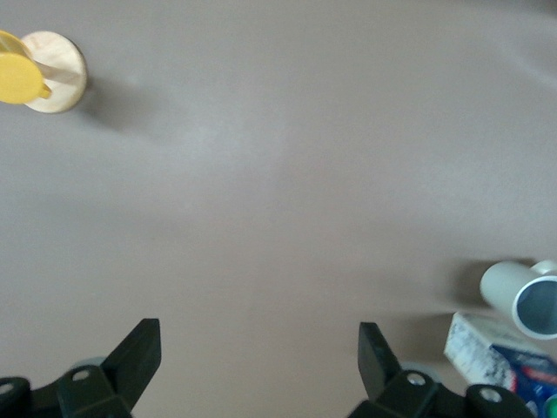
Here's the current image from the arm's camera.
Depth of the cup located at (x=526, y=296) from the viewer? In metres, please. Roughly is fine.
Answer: Approximately 0.49 metres.
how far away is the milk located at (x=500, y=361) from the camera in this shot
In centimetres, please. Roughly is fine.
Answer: About 42 centimetres.
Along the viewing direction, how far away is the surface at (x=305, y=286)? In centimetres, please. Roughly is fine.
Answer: Depth: 56 centimetres.
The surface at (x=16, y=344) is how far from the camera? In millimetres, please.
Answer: About 621 millimetres from the camera.
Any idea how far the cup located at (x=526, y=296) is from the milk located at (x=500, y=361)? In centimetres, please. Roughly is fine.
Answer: Roughly 13 centimetres.
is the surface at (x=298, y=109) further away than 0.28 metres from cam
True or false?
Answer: True.
